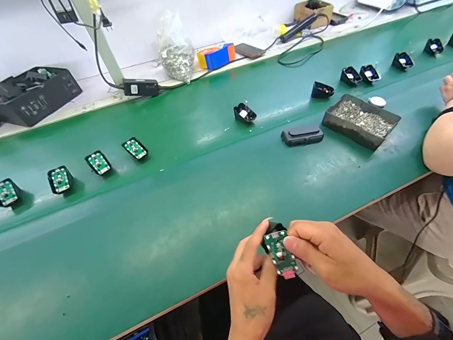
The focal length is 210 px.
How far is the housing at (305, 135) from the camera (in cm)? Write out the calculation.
Opposite edges: (281, 138), (323, 132)
Real span ≈ 11.5 cm
Span in pixels = sqrt((323 - 281)^2 + (138 - 132)^2) = 42 px
Distance = focal length * real span / span in pixels = 210 * 11.5 / 42 = 57.5 cm
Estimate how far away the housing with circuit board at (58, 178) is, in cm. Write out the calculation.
Opposite edges: (55, 168), (65, 192)
Real span ≈ 6.6 cm
Span in pixels = sqrt((65 - 55)^2 + (192 - 168)^2) = 26 px
Distance = focal length * real span / span in pixels = 210 * 6.6 / 26 = 53.3 cm
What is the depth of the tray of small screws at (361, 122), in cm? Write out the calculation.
Opposite edges: (329, 107), (386, 136)
Real span ≈ 17.8 cm
Span in pixels = sqrt((386 - 329)^2 + (136 - 107)^2) = 64 px
Distance = focal length * real span / span in pixels = 210 * 17.8 / 64 = 58.4 cm
